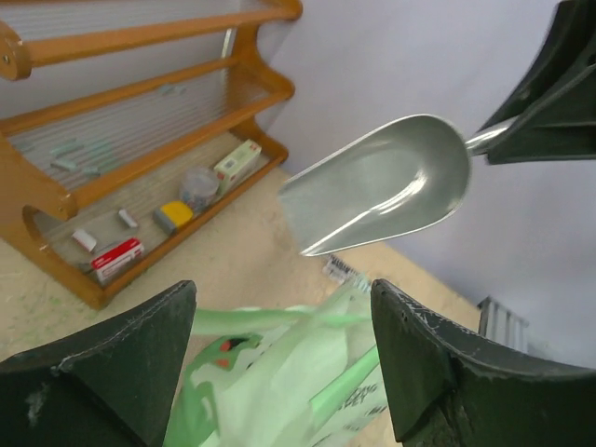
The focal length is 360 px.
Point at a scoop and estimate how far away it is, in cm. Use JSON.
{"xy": [398, 181], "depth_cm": 27.6}
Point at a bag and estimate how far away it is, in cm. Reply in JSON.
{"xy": [292, 381], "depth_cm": 25.4}
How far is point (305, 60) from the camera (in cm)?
67.2
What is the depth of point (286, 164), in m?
0.800
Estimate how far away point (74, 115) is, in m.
0.452
